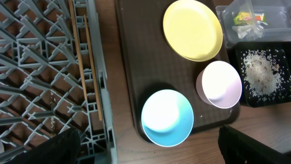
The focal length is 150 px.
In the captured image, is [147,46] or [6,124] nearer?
[6,124]

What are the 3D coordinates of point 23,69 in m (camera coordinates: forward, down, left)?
(0.293, -0.025, 0.248)

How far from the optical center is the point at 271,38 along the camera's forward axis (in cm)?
44.9

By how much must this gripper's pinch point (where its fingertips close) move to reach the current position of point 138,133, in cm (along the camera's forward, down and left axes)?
(24.1, 8.2, 1.9)

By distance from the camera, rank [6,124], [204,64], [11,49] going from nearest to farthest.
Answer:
[6,124] < [11,49] < [204,64]

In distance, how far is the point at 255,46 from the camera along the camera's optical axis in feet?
1.561

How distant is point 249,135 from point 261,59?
0.799 feet

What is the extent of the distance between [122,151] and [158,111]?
0.120 metres

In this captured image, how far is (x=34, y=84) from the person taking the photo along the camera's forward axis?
0.287 metres

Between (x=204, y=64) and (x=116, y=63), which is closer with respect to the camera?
(x=116, y=63)

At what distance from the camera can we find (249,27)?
0.372 metres

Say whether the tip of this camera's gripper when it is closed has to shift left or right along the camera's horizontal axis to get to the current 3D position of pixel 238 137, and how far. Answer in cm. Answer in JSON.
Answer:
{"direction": "right", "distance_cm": 4.8}

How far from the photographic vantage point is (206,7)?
427mm

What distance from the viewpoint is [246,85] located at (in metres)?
0.441

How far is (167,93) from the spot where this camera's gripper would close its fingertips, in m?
0.245

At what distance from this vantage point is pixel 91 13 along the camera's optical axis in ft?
0.848

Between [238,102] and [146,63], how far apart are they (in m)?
0.279

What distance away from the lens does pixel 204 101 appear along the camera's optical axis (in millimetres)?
395

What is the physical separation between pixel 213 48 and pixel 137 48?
22.2 centimetres

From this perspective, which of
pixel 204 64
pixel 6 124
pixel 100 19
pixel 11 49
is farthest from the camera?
pixel 204 64

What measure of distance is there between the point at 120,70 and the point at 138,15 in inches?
6.23

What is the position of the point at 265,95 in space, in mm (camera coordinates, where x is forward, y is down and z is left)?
(452, 41, -367)

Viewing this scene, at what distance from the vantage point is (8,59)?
0.880 feet

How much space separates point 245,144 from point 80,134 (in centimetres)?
30.6

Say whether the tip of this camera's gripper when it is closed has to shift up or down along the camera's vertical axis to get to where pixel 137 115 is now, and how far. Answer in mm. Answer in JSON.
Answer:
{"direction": "down", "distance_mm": 43}

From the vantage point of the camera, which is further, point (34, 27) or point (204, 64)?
point (204, 64)

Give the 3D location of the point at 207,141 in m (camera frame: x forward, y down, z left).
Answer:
(0.382, 0.155, -0.157)
